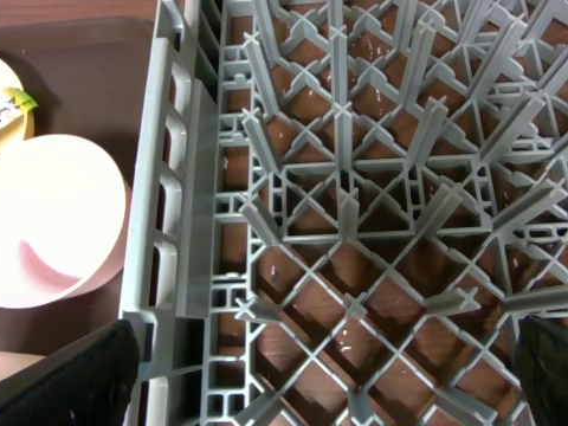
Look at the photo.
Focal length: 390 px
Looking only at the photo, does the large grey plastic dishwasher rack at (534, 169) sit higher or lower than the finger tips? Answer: Higher
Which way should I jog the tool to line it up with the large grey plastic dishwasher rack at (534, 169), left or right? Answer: Right
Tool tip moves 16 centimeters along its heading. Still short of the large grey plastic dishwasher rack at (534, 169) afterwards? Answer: Yes
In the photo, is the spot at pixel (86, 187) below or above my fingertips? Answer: Above
